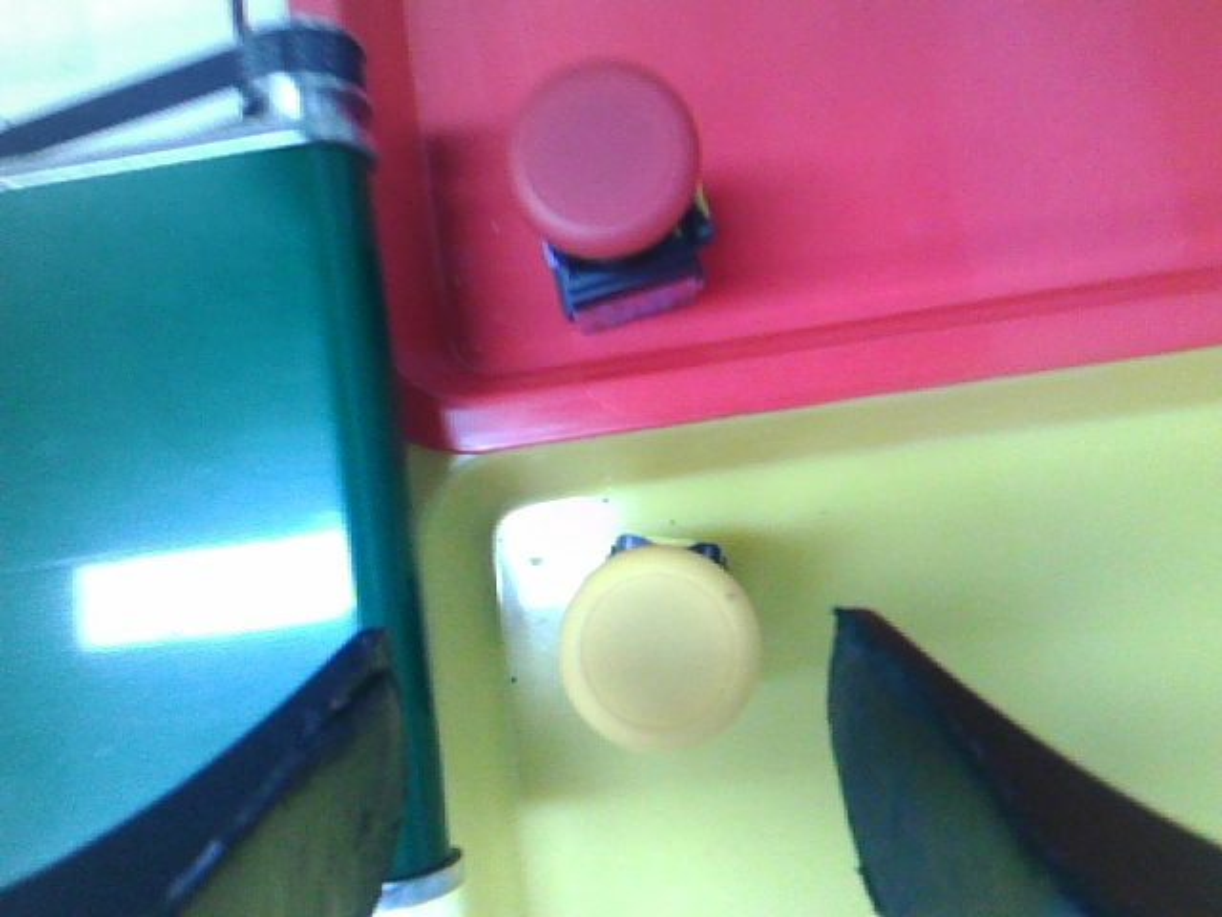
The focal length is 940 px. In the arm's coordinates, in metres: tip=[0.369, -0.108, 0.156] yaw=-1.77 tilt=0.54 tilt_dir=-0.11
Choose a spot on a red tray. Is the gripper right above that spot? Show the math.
Red tray: pixel (965, 190)
Where the gripper would land: (644, 664)
Gap right in the picture ≈ 0.089 m
Gap up in the picture ≈ 0.122 m
Picture right, in the arm's axes = (cos(yaw), sin(yaw)) = (cos(-1.77), sin(-1.77)) = (-0.198, -0.980)
Picture up, in the arm's axes = (-sin(yaw), cos(yaw)) = (0.980, -0.198)
Move = gap right × picture right + gap up × picture up = 0.089 × (-0.198, -0.980) + 0.122 × (0.980, -0.198) = (0.102, -0.111) m
Target = tip + move = (0.369, -0.108) + (0.102, -0.111) = (0.471, -0.219) m
Length of the move = √(0.102² + (-0.111)²) = 0.151 m
Lined up (within 0.02 m)? 0.151 ≥ 0.02, so no
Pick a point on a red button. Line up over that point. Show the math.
Red button: pixel (604, 144)
Where the gripper would land: (644, 664)
Gap right in the picture ≈ -0.005 m
Gap up in the picture ≈ 0.101 m
Picture right, in the arm's axes = (cos(yaw), sin(yaw)) = (cos(-1.77), sin(-1.77)) = (-0.198, -0.980)
Picture up, in the arm's axes = (-sin(yaw), cos(yaw)) = (0.980, -0.198)
Move = gap right × picture right + gap up × picture up = -0.005 × (-0.198, -0.980) + 0.101 × (0.980, -0.198) = (0.100, -0.015) m
Target = tip + move = (0.369, -0.108) + (0.100, -0.015) = (0.469, -0.123) m
Length of the move = √(0.100² + (-0.015)²) = 0.101 m
Already lined up (within 0.02 m)? 0.101 ≥ 0.02, so no
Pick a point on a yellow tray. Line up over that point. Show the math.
Yellow tray: pixel (1028, 524)
Where the gripper would land: (644, 664)
Gap right in the picture ≈ 0.100 m
Gap up in the picture ≈ 0.031 m
Picture right, in the arm's axes = (cos(yaw), sin(yaw)) = (cos(-1.77), sin(-1.77)) = (-0.198, -0.980)
Picture up, in the arm's axes = (-sin(yaw), cos(yaw)) = (0.980, -0.198)
Move = gap right × picture right + gap up × picture up = 0.100 × (-0.198, -0.980) + 0.031 × (0.980, -0.198) = (0.011, -0.104) m
Target = tip + move = (0.369, -0.108) + (0.011, -0.104) = (0.380, -0.212) m
Length of the move = √(0.011² + (-0.104)²) = 0.105 m
Already lined up (within 0.02 m)? 0.105 ≥ 0.02, so no
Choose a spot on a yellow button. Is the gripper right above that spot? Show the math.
Yellow button: pixel (659, 635)
Where the gripper would land: (644, 664)
Gap right in the picture ≈ 0.003 m
Gap up in the picture ≈ 0.006 m
Picture right, in the arm's axes = (cos(yaw), sin(yaw)) = (cos(-1.77), sin(-1.77)) = (-0.198, -0.980)
Picture up, in the arm's axes = (-sin(yaw), cos(yaw)) = (0.980, -0.198)
Move = gap right × picture right + gap up × picture up = 0.003 × (-0.198, -0.980) + 0.006 × (0.980, -0.198) = (0.005, -0.004) m
Target = tip + move = (0.369, -0.108) + (0.005, -0.004) = (0.374, -0.112) m
Length of the move = √(0.005² + (-0.004)²) = 0.006 m
Lined up (within 0.02 m)? 0.006 < 0.02, so yes
